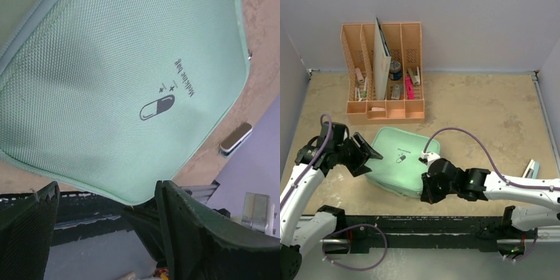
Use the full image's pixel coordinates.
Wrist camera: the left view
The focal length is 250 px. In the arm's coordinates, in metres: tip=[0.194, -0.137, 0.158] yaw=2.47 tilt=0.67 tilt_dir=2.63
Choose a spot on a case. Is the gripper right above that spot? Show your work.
Case: pixel (108, 88)
Spot straight below the gripper: (64, 132)
Error right in the picture ≈ 0.039 m
Error up in the picture ≈ 0.023 m
Picture right, in the arm's axes = (cos(yaw), sin(yaw)) = (cos(2.47), sin(2.47)) = (-0.783, 0.622)
Picture up, in the arm's axes = (-sin(yaw), cos(yaw)) = (-0.622, -0.783)
Move = error right × picture right + error up × picture up = 0.039 × (-0.783, 0.622) + 0.023 × (-0.622, -0.783) = (-0.045, 0.006) m
New position = tip + move = (0.194, -0.137) + (-0.045, 0.006) = (0.149, -0.131) m
Length of the move = √((-0.045)² + 0.006²) = 0.045 m
Lined up (within 0.02 m)? 0.045 ≥ 0.02, so no
